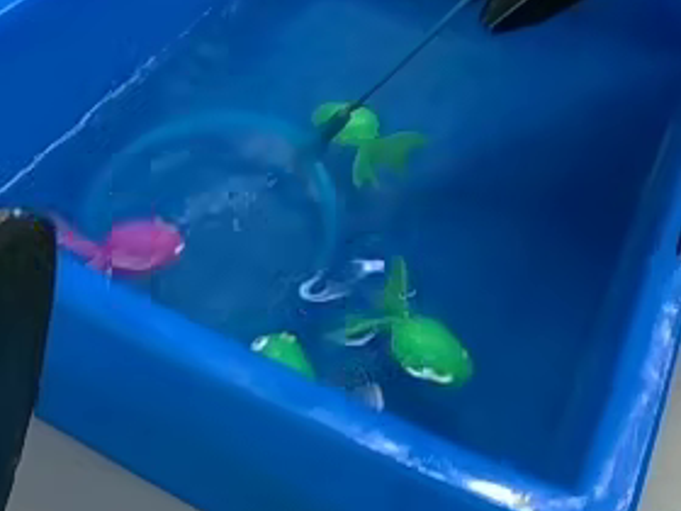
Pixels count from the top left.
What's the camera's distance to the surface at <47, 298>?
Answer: 98 mm.
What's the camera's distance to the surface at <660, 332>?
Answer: 191 mm.
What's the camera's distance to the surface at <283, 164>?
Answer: 303 mm.
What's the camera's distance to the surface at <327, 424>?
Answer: 168 mm.
